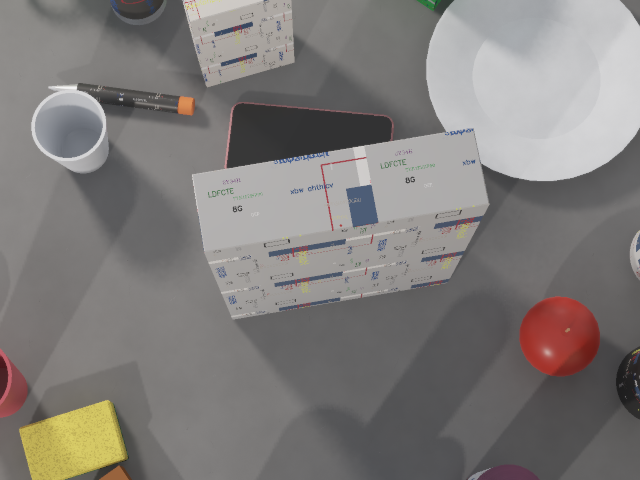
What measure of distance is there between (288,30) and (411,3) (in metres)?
0.16

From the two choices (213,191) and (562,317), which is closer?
(213,191)

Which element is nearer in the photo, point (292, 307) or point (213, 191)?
point (213, 191)

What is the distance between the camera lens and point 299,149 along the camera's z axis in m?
1.24

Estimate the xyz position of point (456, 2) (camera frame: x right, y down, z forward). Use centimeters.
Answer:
(13.4, -23.2, 125.3)

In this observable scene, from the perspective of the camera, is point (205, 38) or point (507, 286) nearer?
point (205, 38)

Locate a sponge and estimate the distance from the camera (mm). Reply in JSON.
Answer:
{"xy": [74, 443], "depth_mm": 1157}

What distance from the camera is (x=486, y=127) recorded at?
4.070 feet

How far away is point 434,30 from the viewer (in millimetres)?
1247

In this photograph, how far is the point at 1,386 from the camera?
119.0 centimetres

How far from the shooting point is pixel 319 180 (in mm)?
918

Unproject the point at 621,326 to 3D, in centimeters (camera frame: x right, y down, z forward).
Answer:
(28.4, 8.1, 120.6)

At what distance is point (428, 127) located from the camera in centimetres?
124.9

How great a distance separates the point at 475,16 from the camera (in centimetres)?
126.0

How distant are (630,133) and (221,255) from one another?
487 mm

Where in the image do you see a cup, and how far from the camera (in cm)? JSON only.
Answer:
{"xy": [72, 130], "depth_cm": 124.2}

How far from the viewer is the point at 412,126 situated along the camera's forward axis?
1249mm

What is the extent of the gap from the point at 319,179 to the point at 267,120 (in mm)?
335

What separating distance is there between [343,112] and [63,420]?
15.47 inches
